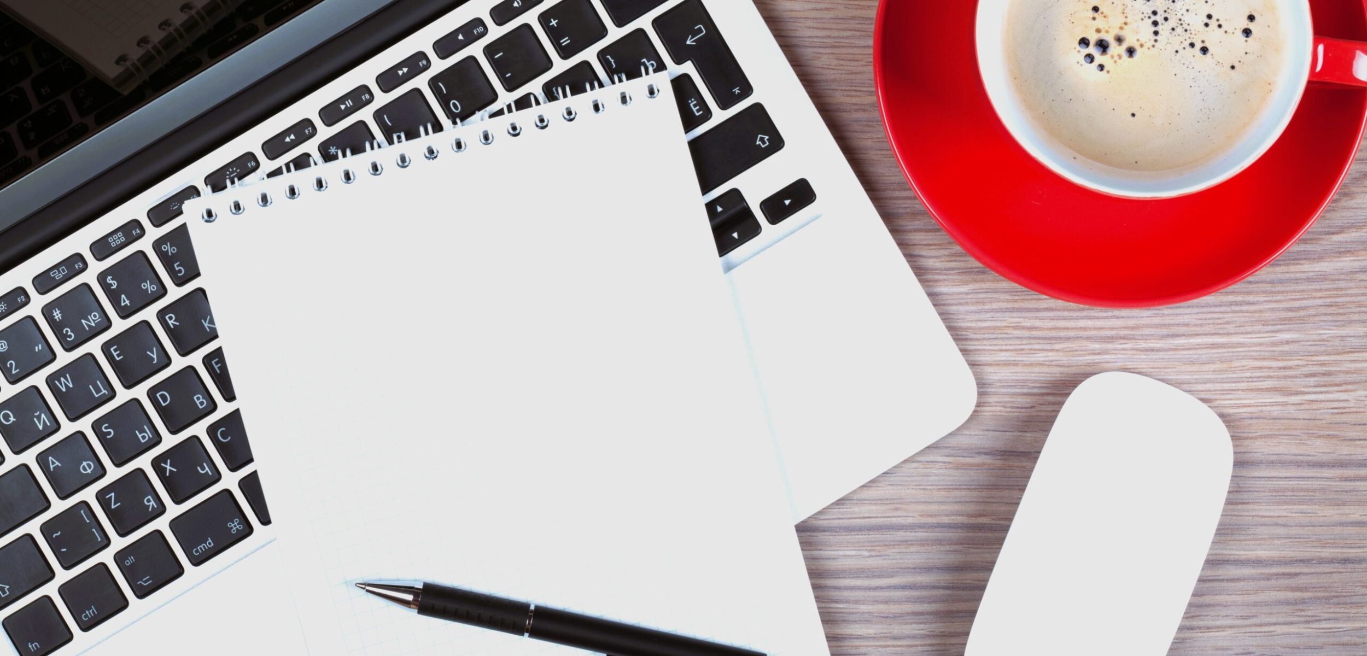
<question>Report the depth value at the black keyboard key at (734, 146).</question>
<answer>About 35.0cm</answer>
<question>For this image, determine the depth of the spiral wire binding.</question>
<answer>About 34.4cm</answer>
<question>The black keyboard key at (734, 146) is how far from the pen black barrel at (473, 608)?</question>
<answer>About 15.3cm</answer>
